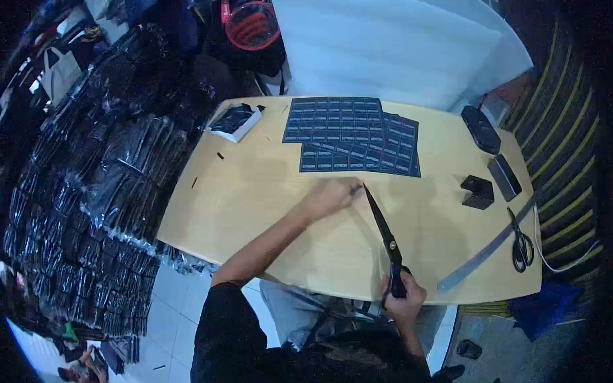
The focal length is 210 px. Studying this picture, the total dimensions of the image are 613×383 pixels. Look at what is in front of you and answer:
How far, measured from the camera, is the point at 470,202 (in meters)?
0.388

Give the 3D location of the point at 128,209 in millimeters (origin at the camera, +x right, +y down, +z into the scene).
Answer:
(-481, 49, 399)

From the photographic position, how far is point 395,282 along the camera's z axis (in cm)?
31.5

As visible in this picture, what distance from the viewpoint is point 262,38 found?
24.32 inches

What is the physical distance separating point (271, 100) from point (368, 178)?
0.455m

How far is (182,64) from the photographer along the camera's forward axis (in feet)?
2.318

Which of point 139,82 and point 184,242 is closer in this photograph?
point 184,242

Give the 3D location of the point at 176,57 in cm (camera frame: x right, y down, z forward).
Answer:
(-60.7, -64.3, 66.8)

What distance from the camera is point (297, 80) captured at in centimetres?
69.5

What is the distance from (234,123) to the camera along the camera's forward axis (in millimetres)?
587

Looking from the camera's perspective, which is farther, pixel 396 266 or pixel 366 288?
pixel 366 288

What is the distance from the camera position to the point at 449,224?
392mm

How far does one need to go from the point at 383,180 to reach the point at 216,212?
418 mm

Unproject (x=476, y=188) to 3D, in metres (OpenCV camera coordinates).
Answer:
(0.431, -0.008, 0.384)

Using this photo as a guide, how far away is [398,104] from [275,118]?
0.449 metres

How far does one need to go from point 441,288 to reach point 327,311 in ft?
1.191

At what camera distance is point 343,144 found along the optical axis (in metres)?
0.529

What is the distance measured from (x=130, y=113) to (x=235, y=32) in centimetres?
55.7

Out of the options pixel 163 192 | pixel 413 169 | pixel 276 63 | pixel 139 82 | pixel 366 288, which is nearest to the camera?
pixel 366 288

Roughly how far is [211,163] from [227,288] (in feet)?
1.319

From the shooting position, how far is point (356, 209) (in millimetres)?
441

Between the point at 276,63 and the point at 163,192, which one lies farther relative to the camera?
the point at 276,63

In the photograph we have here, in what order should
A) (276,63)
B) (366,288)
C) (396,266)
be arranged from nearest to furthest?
(396,266), (366,288), (276,63)
